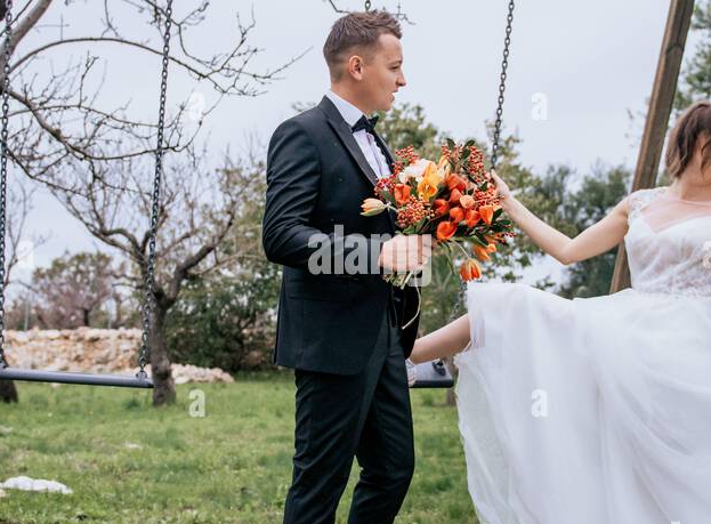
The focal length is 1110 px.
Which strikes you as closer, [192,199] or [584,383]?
[584,383]

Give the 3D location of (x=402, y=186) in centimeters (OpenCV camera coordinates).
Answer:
(17, -27, 397)

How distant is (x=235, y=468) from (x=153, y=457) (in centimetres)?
93

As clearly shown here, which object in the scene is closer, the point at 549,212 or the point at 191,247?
the point at 191,247

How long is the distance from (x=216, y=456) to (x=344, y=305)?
5.98 meters

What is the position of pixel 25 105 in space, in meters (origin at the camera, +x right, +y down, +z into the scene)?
(-2.15, -1.01, 7.32)

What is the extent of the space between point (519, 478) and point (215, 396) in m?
11.6

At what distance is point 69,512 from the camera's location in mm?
7064

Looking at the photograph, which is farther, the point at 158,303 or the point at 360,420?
the point at 158,303

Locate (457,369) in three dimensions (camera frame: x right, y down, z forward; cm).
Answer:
(42, 44, 456)

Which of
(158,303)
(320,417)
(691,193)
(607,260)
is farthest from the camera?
(607,260)

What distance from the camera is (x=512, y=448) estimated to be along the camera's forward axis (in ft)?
13.9

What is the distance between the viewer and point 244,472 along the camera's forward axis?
8754 mm

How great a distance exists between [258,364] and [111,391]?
163 inches

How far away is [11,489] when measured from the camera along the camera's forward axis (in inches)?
304

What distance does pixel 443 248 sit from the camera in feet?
13.5

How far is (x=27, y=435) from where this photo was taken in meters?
11.0

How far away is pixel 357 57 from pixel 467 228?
743mm

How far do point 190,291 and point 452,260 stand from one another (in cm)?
1636

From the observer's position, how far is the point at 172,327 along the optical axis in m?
20.5

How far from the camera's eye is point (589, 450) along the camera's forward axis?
165 inches

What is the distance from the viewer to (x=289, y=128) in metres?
4.00

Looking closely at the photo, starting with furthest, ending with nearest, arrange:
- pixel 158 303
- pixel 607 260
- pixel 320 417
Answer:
1. pixel 607 260
2. pixel 158 303
3. pixel 320 417
